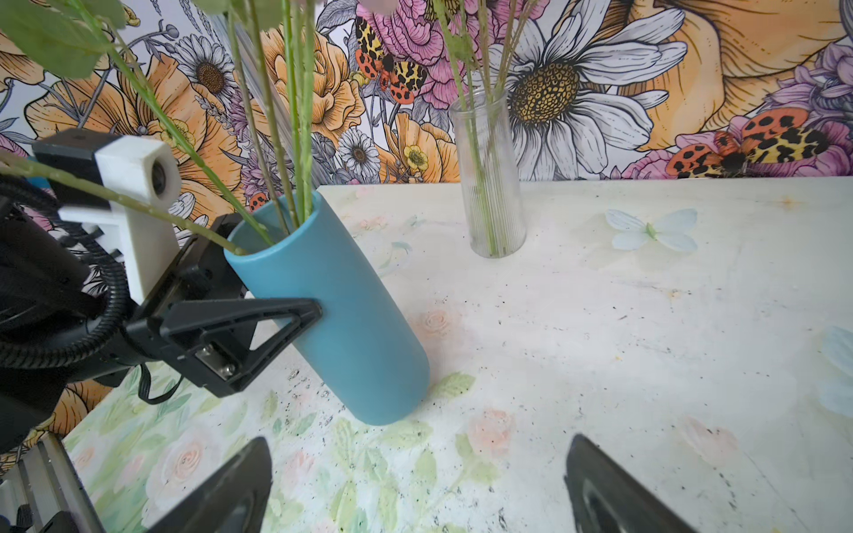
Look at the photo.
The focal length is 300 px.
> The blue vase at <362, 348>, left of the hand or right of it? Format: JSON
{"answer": "left"}
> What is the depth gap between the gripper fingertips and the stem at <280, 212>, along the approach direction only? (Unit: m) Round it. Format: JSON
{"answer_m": 0.15}
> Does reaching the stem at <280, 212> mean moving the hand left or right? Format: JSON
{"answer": "left"}
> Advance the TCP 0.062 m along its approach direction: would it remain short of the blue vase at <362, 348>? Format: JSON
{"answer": true}
